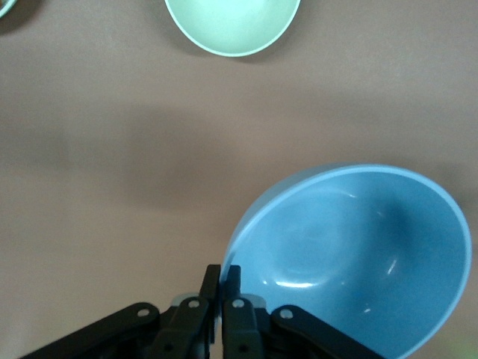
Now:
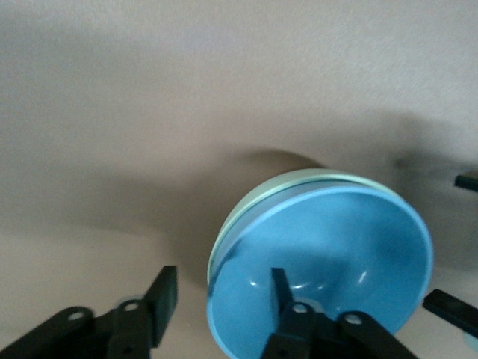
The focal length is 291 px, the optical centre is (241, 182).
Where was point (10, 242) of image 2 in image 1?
[225, 252]
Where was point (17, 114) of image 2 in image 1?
[235, 194]
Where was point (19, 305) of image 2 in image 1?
hidden
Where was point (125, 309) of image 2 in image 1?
on the gripper
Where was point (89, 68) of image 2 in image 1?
[268, 171]
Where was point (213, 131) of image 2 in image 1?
hidden
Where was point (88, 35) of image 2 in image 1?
[268, 159]
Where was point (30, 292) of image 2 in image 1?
hidden
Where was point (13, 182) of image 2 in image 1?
[229, 224]
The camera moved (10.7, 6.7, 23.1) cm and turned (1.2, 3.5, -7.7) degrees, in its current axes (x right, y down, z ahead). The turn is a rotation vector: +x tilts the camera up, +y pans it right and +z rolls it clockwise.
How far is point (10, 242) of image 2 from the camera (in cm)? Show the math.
Match in image 1: (225, 252)
Lens distortion: small
With the camera's turn undone = (225, 252) rotated by (-1.2, -3.5, 7.7) degrees = (197, 255)
Parallax in x = 197 - 10 = 187 px
Pixels from centre = 197 - 241 = -44 px
Depth = (focal length × move right - pixels from centre × move ahead) / parallax = (291 × 10.7 - (-44) × 23.1) / 187 = (3113.7 - (-1016.4)) / 187 = 4130.1 / 187 = 22.1 cm
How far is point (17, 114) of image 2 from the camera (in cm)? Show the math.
Match in image 1: (235, 194)
Lens distortion: small
With the camera's turn undone = (235, 194) rotated by (-1.2, -3.5, 7.7) degrees = (215, 198)
Parallax in x = 215 - 17 = 198 px
Pixels from centre = 215 - 241 = -26 px
Depth = (focal length × move right - pixels from centre × move ahead) / parallax = (291 × 10.7 - (-26) × 23.1) / 198 = (3113.7 - (-600.6)) / 198 = 3714.3 / 198 = 18.8 cm
